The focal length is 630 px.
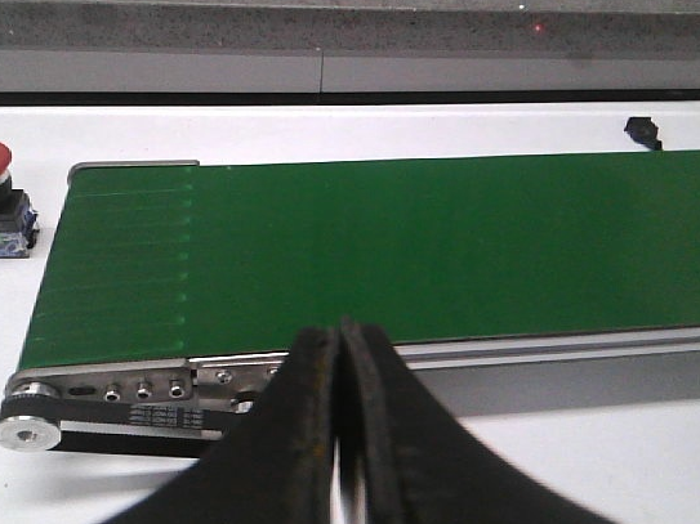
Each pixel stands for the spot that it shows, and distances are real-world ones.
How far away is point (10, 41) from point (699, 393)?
0.57 m

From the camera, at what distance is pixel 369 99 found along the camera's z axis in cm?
60.0

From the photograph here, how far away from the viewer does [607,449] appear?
1.198ft

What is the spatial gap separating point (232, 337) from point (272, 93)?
0.34 meters

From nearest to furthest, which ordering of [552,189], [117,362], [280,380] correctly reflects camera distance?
[280,380] < [117,362] < [552,189]

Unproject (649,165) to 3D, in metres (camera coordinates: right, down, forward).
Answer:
(0.204, -0.066, 0.437)

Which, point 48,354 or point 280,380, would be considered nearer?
point 280,380

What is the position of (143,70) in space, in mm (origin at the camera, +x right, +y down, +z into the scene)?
(-183, -170, 549)

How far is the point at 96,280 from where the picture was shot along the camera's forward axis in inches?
12.99

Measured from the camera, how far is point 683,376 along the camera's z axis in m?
0.41

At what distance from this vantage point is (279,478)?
0.225 feet

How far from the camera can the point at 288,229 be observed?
1.205 feet

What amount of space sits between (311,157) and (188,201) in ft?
0.57

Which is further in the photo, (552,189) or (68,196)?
(552,189)

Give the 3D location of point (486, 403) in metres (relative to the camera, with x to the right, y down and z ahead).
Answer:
(0.080, 0.083, 0.381)

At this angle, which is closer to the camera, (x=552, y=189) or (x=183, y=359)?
(x=183, y=359)

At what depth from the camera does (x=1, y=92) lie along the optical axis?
0.55 metres

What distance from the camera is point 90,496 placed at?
32.1 cm

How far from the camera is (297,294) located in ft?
1.09

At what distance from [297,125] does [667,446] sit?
0.37 meters

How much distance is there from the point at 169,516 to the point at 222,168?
0.36 metres

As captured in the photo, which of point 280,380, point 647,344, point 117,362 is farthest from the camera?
point 647,344

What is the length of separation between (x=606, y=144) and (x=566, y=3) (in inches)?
5.17
